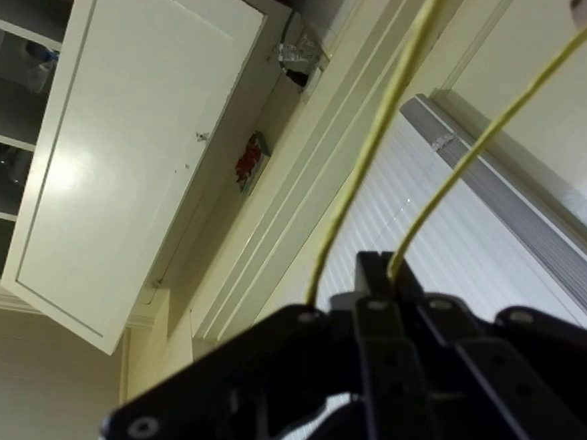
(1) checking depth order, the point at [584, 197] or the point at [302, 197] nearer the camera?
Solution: The point at [584, 197]
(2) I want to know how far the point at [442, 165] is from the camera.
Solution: Approx. 77.1 cm
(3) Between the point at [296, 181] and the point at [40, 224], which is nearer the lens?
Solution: The point at [296, 181]
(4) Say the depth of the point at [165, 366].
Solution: Approx. 150.8 cm
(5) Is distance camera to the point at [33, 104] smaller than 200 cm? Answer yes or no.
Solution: Yes
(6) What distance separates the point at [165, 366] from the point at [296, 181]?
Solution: Approx. 80.4 cm
